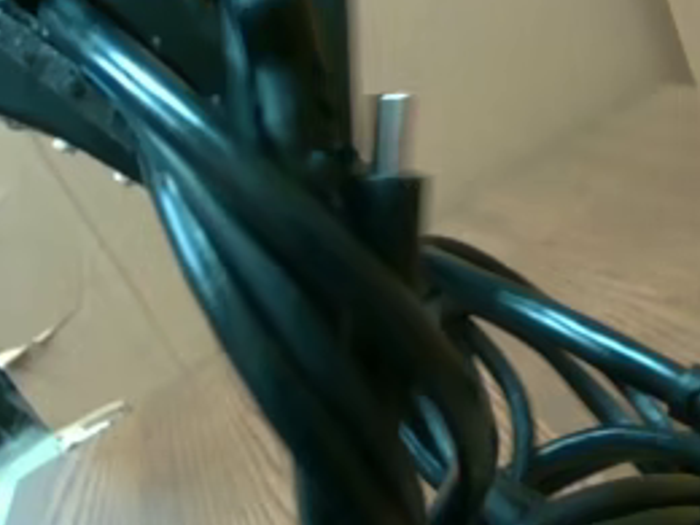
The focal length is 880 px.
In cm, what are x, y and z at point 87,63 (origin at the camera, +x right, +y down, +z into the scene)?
(-2.7, -2.1, 9.4)

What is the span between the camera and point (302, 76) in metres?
0.082

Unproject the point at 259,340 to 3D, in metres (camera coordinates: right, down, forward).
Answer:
(-0.008, 0.007, 0.077)

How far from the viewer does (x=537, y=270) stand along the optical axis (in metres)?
0.706

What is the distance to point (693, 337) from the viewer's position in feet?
1.703

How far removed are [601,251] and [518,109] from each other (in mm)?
302

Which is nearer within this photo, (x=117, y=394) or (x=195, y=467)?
(x=195, y=467)

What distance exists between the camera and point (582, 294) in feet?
2.076

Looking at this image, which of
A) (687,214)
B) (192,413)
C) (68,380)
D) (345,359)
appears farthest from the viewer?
(68,380)

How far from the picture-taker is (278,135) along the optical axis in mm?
81

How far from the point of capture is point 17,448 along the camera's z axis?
3299mm

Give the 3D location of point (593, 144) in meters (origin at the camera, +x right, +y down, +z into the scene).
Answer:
(0.254, -0.122, 0.906)

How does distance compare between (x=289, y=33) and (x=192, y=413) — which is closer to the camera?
(x=289, y=33)

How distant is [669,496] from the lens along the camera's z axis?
0.102 m

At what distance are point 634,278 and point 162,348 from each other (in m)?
0.494

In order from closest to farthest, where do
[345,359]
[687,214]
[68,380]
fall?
[345,359]
[687,214]
[68,380]

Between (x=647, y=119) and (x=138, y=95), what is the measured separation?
2.866 ft

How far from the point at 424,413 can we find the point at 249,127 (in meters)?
0.032

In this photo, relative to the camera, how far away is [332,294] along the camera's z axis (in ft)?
0.255

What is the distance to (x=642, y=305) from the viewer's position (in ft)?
1.905

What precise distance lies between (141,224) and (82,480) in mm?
249

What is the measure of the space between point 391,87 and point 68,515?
508 millimetres

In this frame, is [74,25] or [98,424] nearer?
[74,25]
